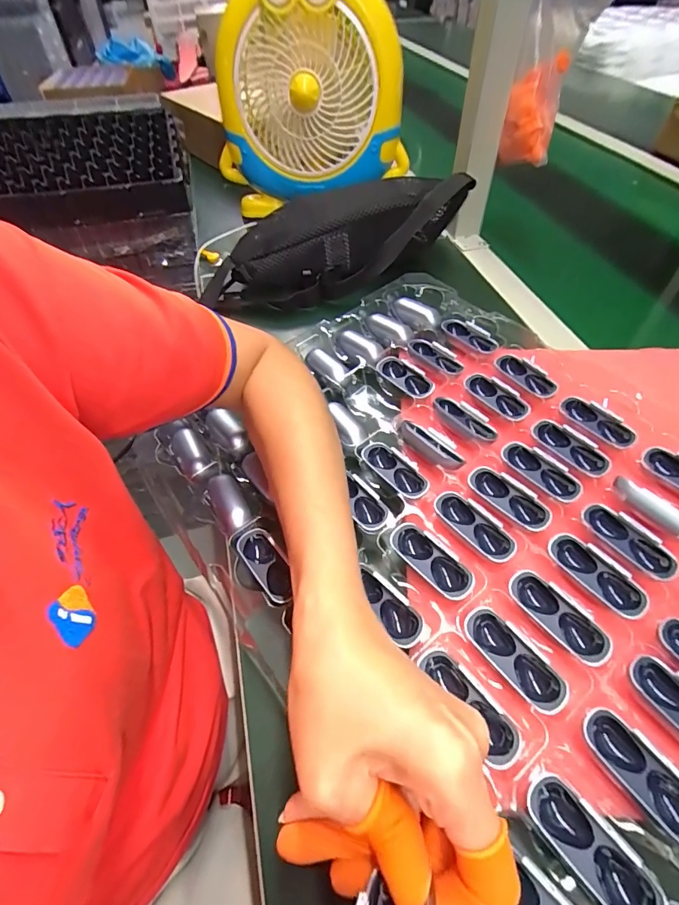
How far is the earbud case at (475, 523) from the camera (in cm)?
29.2
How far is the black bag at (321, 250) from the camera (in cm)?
52.8
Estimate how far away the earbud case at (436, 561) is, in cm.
28.0
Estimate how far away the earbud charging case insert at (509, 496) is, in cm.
30.3
